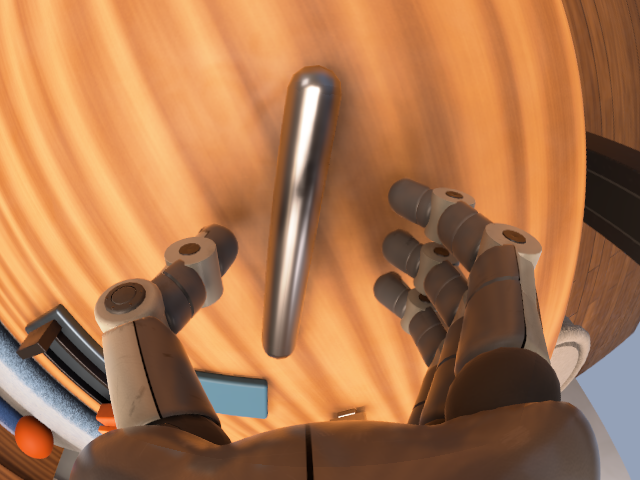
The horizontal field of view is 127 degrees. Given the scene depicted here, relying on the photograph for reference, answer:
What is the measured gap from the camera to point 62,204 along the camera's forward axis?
165mm

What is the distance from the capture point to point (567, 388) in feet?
5.403

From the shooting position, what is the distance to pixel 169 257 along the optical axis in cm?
11.8

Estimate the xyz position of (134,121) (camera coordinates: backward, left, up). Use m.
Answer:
(-0.144, 0.116, 0.074)

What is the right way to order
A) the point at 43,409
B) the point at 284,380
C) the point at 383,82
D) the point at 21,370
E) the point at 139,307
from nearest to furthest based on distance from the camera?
the point at 139,307 < the point at 383,82 < the point at 284,380 < the point at 21,370 < the point at 43,409

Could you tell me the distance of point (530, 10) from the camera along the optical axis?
11.3 cm

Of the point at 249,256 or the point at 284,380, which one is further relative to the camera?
the point at 284,380

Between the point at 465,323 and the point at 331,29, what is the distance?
0.501ft

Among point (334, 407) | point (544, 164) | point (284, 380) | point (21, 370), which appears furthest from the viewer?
point (21, 370)

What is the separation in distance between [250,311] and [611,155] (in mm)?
801

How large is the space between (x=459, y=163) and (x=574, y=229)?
0.160m

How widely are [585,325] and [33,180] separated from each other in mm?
2958

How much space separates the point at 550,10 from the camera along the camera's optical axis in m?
0.110

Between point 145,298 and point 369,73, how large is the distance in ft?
0.508

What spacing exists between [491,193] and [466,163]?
3.3 cm

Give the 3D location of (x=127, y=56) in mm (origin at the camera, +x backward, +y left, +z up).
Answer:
(-123, 117, 111)

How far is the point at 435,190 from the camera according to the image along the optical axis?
126 millimetres

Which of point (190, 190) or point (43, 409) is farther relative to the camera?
point (43, 409)

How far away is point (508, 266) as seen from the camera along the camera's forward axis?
2.70 inches

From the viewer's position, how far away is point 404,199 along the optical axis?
13.5 centimetres

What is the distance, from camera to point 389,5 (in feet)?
0.397

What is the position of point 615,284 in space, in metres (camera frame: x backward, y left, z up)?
(-1.423, -2.360, -0.355)

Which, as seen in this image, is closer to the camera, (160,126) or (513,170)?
(160,126)
